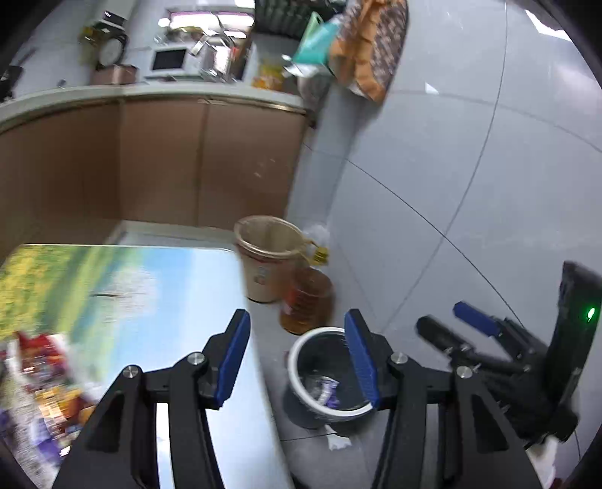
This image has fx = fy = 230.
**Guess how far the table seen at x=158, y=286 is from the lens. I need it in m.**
0.31 m

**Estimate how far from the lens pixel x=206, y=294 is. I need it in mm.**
327 mm

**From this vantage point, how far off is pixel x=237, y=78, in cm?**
113 cm

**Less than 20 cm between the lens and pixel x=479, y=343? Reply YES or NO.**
NO

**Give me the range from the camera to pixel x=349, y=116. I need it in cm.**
76 cm

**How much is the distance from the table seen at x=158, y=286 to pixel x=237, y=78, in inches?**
57 in

